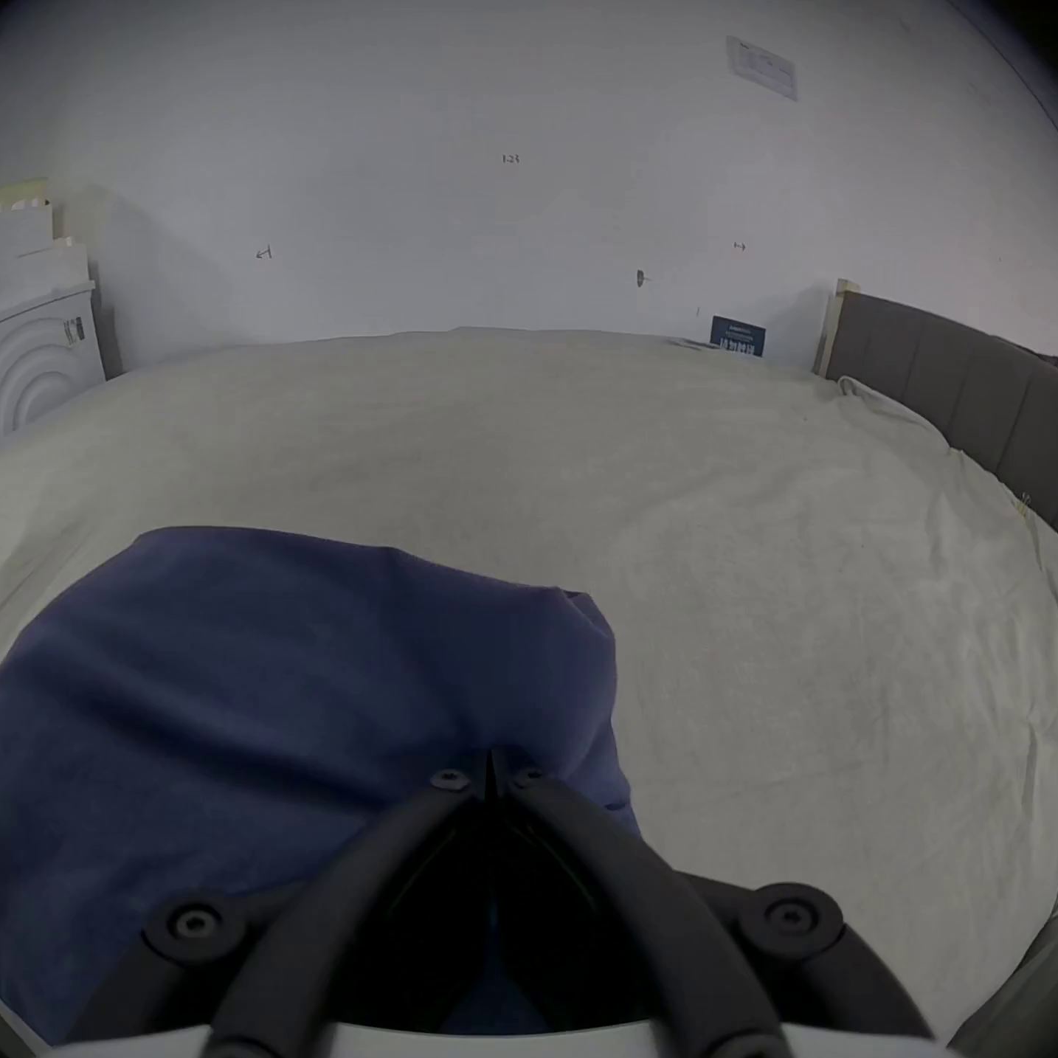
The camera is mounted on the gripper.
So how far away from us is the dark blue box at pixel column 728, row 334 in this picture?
Approx. 928 mm.
